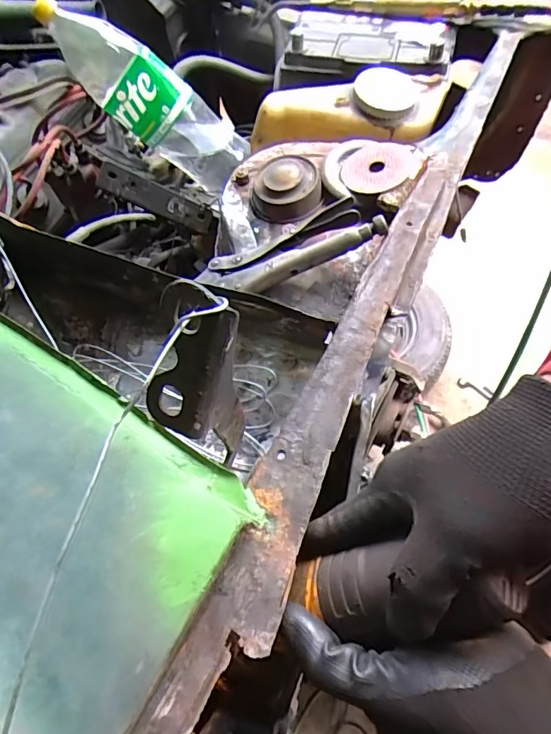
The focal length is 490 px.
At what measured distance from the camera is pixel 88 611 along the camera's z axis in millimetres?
250

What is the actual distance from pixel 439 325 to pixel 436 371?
0.16 metres

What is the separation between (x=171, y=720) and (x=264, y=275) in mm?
328

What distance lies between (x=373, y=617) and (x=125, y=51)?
0.67m

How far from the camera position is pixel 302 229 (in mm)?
457

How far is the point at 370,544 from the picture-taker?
282 mm

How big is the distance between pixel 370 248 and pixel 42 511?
0.34 meters

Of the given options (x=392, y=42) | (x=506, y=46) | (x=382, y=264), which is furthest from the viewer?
(x=392, y=42)

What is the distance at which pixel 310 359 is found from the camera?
0.43m

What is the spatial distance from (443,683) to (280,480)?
13.9cm

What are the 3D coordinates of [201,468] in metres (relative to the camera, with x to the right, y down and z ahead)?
(-0.048, 0.066, 0.323)

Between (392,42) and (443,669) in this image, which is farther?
(392,42)

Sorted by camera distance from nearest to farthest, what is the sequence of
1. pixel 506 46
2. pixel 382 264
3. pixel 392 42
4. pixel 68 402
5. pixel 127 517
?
pixel 127 517, pixel 68 402, pixel 382 264, pixel 506 46, pixel 392 42

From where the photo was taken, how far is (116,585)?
0.26 metres

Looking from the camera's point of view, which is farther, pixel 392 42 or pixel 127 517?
pixel 392 42

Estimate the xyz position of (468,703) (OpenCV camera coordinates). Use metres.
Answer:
(0.090, 0.158, 0.229)

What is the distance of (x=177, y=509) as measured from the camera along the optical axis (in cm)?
27.7

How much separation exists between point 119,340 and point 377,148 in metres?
0.32

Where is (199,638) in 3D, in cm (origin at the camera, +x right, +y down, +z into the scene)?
(-4.1, 14.8, 27.1)

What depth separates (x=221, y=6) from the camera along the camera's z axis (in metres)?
0.87

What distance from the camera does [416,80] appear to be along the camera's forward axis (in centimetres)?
56.4

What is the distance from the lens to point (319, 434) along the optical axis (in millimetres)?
341

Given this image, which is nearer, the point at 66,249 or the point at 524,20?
the point at 66,249
